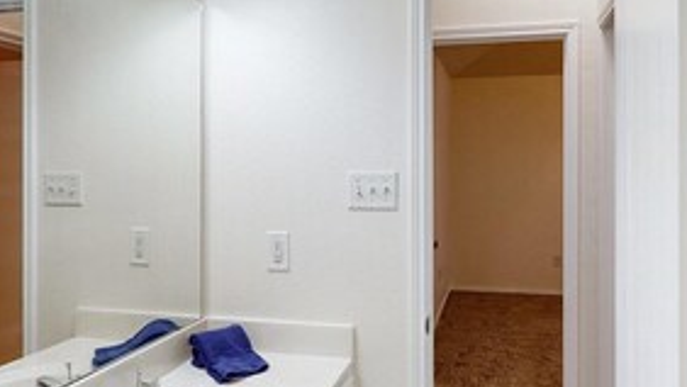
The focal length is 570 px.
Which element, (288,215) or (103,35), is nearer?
(103,35)

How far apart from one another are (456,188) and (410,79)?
430 cm

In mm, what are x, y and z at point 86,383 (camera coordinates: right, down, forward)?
(-597, 438, 1369)

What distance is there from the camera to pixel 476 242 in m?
5.83

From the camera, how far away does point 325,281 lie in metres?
1.77

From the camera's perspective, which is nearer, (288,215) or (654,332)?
(654,332)

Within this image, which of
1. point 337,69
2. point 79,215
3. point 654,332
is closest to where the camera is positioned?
point 654,332

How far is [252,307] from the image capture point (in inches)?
72.3

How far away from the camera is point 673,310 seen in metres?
1.02

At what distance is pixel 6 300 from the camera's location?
3.94ft

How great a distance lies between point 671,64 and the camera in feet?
3.31

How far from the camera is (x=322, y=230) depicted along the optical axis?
1.77 meters

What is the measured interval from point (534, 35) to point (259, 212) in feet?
5.05

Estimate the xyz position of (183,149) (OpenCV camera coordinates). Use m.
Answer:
(-0.49, -0.14, 1.75)

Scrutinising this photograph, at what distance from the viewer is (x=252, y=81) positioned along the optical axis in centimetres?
180

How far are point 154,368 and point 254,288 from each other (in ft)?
1.21

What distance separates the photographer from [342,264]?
176cm

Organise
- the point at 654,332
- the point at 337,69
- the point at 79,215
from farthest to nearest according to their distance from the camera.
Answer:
the point at 337,69, the point at 79,215, the point at 654,332

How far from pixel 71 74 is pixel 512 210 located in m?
4.98

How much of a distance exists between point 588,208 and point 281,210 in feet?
4.58

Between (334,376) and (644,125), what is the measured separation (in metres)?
1.04

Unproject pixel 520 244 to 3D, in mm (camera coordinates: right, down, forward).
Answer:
(1798, 502, 5703)
